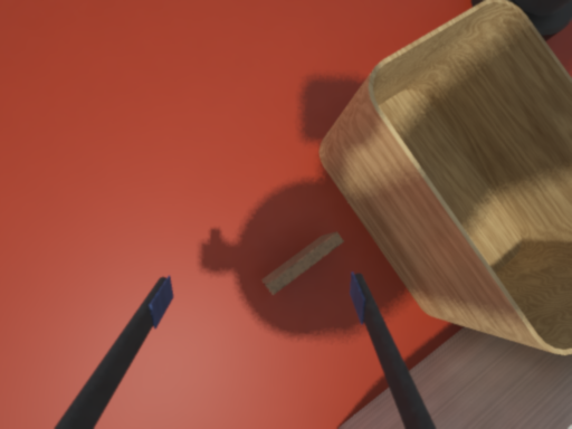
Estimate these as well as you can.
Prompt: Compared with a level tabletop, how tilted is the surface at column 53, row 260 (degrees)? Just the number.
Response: 0

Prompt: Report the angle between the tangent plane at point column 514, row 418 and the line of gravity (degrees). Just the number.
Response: 0

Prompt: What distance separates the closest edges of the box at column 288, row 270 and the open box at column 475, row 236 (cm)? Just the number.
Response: 3.1

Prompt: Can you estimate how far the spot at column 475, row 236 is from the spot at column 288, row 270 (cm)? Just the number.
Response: 15.7

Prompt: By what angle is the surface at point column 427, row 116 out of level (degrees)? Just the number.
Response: 0

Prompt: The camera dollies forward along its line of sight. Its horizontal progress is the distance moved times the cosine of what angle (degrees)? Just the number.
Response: 78

